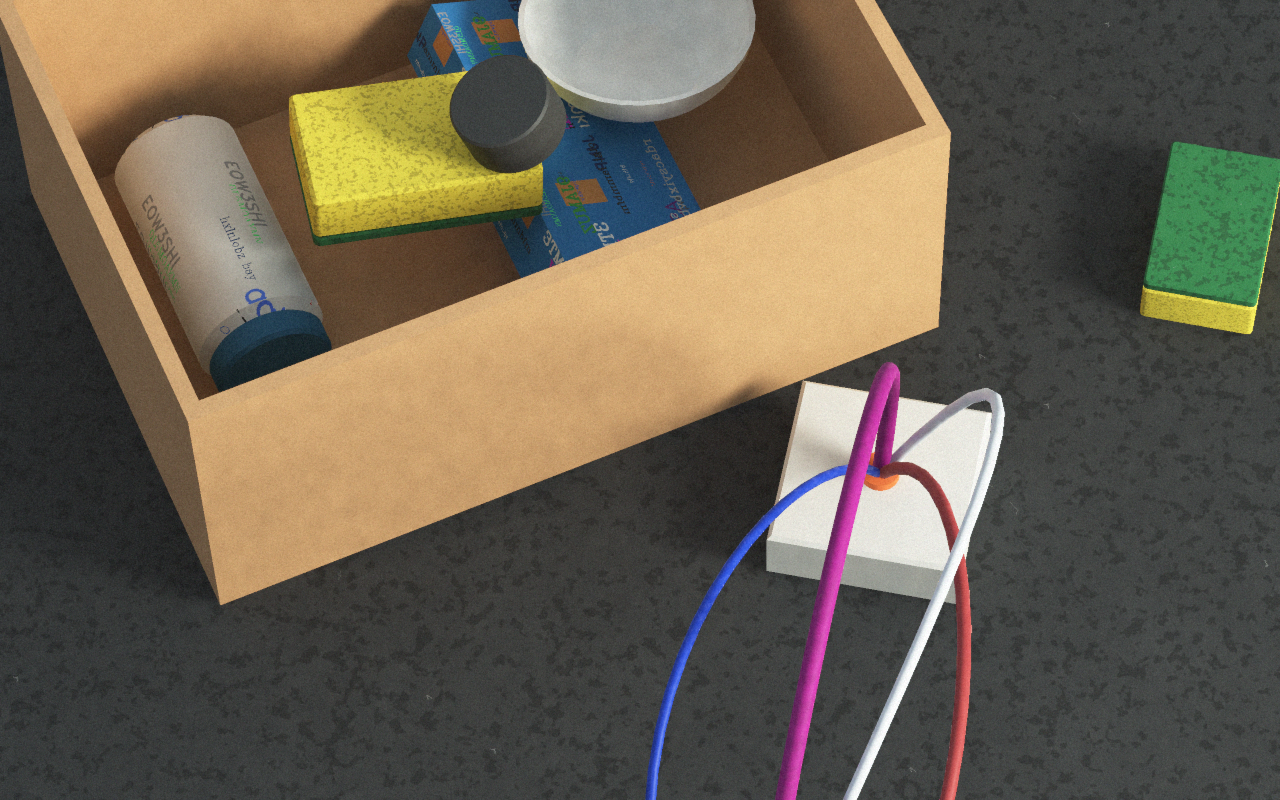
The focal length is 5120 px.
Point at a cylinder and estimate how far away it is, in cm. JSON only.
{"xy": [508, 114], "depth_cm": 241.5}
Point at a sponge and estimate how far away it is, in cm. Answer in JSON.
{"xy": [396, 164], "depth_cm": 244.0}
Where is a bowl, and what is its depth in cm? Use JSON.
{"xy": [637, 52], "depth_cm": 254.8}
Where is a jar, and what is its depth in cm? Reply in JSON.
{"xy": [219, 250], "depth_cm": 247.0}
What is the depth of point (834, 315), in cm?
246.8
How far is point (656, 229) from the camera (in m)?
2.35
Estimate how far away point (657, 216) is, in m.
2.50
